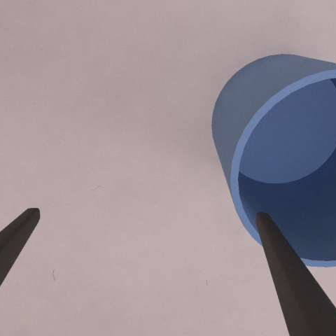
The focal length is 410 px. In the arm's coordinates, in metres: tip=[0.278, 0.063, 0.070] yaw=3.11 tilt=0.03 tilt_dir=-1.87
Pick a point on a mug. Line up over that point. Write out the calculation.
Mug: pixel (335, 145)
Going straight down, the gripper lands at: (162, 126)
Offset right in the picture ≈ 0.104 m
Offset up in the picture ≈ -0.008 m
Picture right, in the arm's axes = (cos(yaw), sin(yaw)) = (cos(3.11), sin(3.11)) = (-1.000, 0.032)
Picture up, in the arm's axes = (-sin(yaw), cos(yaw)) = (-0.032, -1.000)
Move = offset right · picture right + offset up · picture up = 0.104 · (-1.000, 0.032) + (-0.008) · (-0.032, -1.000) = (-0.104, 0.011) m
Target = tip + move = (0.278, 0.063) + (-0.104, 0.011) = (0.174, 0.074) m
Distance to move = √((-0.104)² + 0.011²) = 0.105 m
Lined up before moving (within 0.02 m)? 0.105 ≥ 0.02, so no
